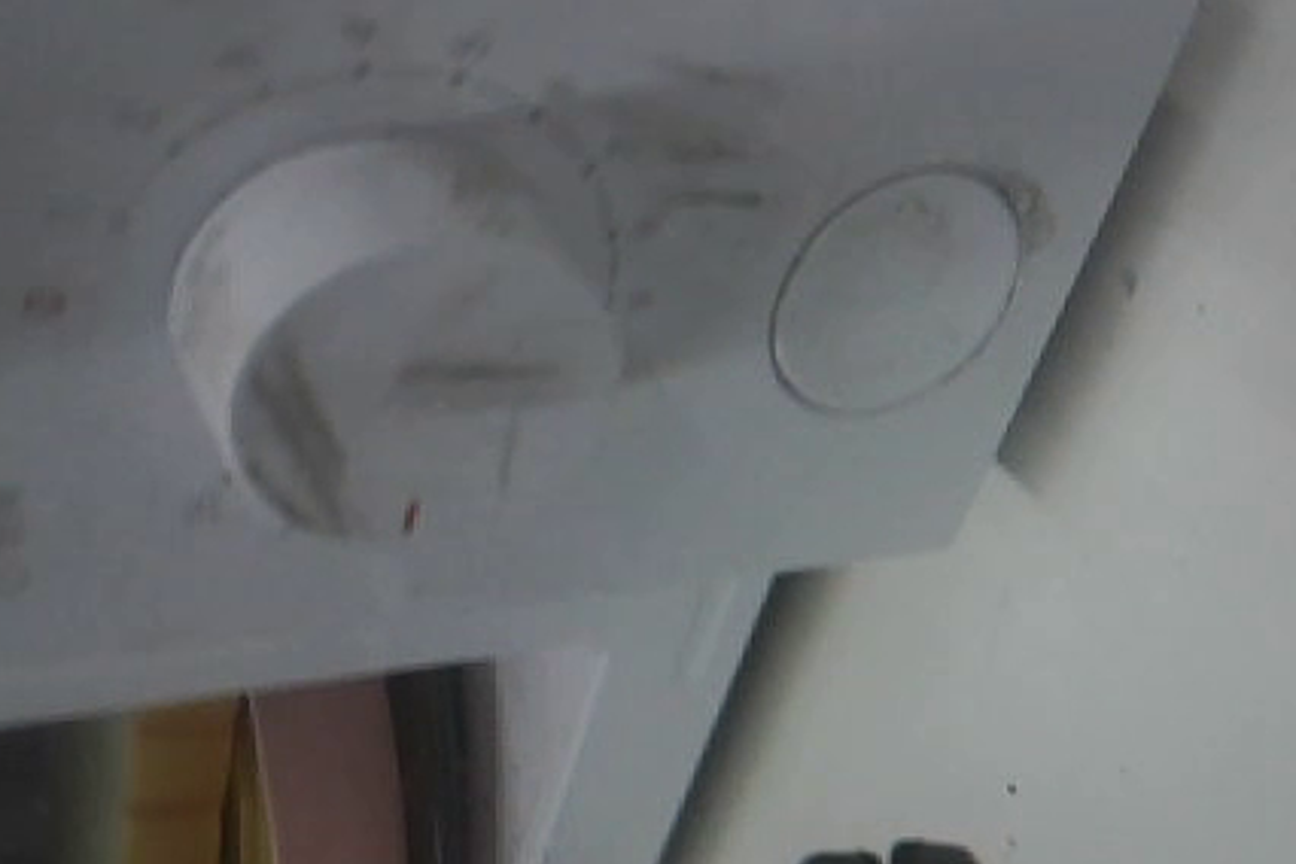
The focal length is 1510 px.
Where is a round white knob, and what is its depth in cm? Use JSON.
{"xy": [384, 293], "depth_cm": 12.8}
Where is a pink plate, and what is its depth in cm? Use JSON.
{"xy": [305, 746], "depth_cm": 29.0}
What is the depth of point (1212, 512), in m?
0.208
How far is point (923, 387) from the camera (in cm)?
19.8
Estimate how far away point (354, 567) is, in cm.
16.8
